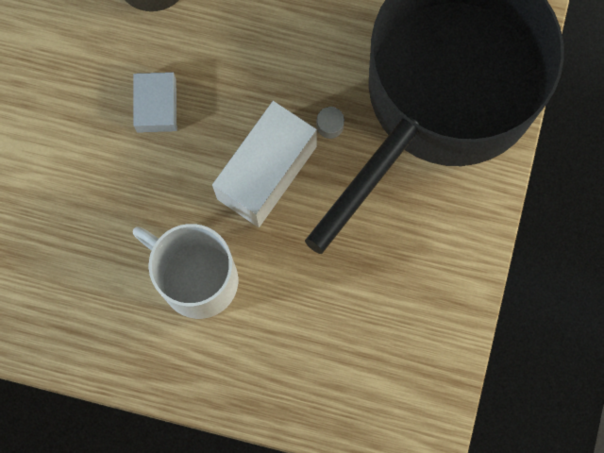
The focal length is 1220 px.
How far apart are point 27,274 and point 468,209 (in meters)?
0.490

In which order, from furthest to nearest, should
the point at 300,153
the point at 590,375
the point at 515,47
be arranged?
the point at 590,375, the point at 515,47, the point at 300,153

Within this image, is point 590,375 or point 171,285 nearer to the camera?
point 171,285

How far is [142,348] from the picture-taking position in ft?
4.337

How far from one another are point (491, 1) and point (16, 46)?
53.9 centimetres

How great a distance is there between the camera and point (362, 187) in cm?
122.1

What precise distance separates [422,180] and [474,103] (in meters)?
0.106

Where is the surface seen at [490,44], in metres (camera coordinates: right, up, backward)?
(0.213, 0.205, -1.382)

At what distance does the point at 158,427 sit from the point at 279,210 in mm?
765

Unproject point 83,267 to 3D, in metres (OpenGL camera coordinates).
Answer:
(-0.240, -0.045, -1.340)

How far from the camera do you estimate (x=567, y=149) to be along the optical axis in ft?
6.841

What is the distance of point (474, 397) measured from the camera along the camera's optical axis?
4.295 ft

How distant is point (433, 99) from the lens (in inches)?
53.93

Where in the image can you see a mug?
(192, 269)

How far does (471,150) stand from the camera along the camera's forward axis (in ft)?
4.212

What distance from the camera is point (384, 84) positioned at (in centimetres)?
137.4

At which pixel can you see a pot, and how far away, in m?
(452, 86), 1.373 m

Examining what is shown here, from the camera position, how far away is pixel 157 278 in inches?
49.92

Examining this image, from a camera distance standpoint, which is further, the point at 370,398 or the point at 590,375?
the point at 590,375
